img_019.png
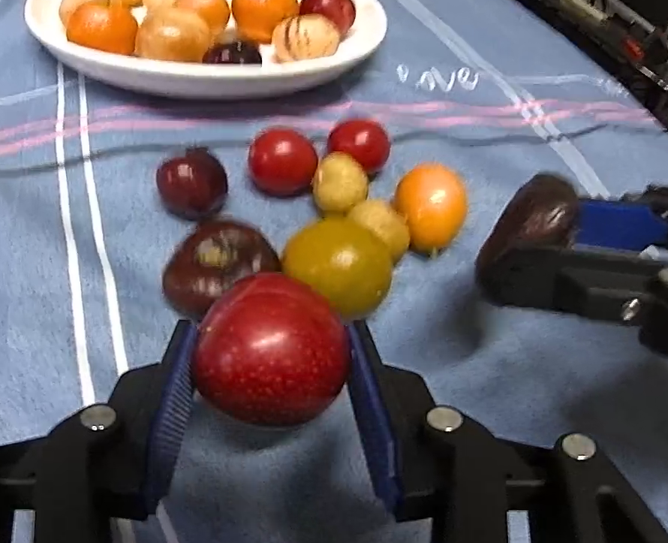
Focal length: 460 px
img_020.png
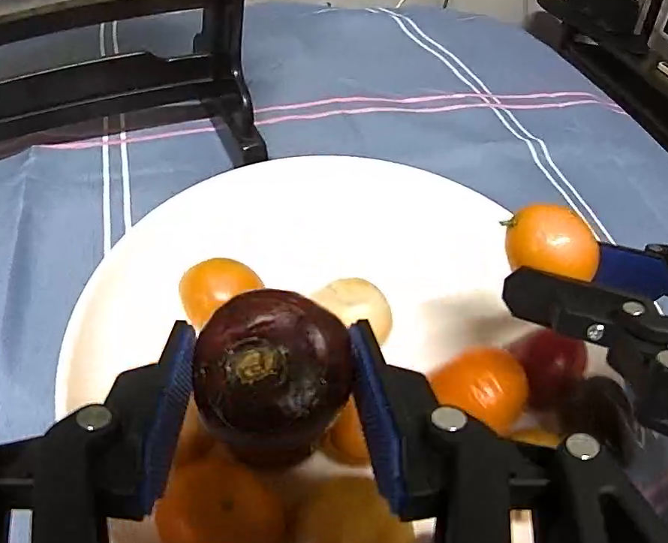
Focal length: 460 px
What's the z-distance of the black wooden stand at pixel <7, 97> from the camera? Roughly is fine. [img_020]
The camera is 22 cm from the black wooden stand at pixel <7, 97>.
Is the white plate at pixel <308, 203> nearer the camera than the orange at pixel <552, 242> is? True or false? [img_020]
False
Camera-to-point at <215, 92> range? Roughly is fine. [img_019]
It's roughly 21 cm from the lens.
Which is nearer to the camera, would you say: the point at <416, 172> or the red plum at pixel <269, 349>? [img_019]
The red plum at pixel <269, 349>, it seems.
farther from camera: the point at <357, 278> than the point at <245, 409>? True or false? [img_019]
True
